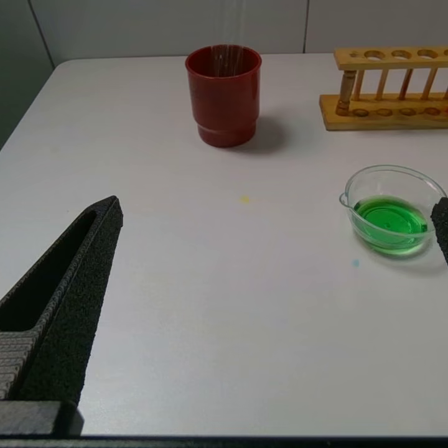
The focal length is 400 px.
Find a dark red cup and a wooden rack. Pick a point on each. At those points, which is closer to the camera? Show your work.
Dark red cup: pixel (222, 84), depth ≈ 40.5 cm
Wooden rack: pixel (355, 111), depth ≈ 49.4 cm
Depths: 40.5 < 49.4
Closer to the camera: dark red cup
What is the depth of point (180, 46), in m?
0.64
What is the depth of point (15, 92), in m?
0.69
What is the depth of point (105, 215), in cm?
11.0
